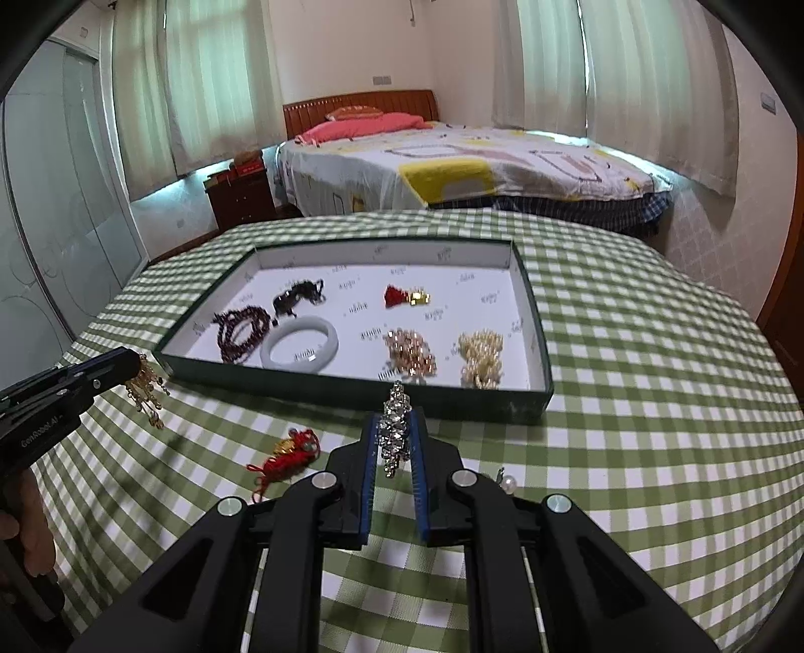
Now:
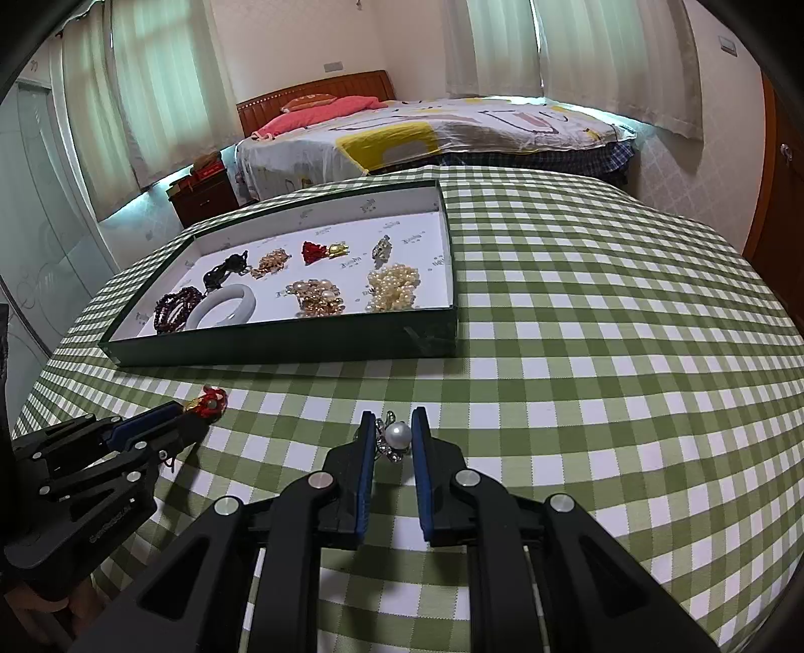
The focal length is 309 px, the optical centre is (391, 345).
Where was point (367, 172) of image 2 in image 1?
[426, 205]
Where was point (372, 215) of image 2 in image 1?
[446, 263]
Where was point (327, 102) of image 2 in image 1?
[374, 116]
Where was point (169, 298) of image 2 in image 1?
[232, 314]
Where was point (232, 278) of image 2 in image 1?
[304, 306]
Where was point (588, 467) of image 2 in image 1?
[626, 521]
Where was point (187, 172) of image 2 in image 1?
[227, 166]
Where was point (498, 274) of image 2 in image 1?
[566, 348]
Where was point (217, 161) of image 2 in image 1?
[258, 160]
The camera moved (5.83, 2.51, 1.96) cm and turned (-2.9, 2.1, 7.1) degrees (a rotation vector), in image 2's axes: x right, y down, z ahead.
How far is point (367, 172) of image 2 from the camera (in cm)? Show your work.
In image 1: (426, 205)
Lens distortion: too large to triangulate
Depth by eye ≈ 51.6 cm
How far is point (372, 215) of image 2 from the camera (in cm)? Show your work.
In image 1: (446, 263)
Lens distortion: too large to triangulate
Depth by eye ≈ 31.8 cm
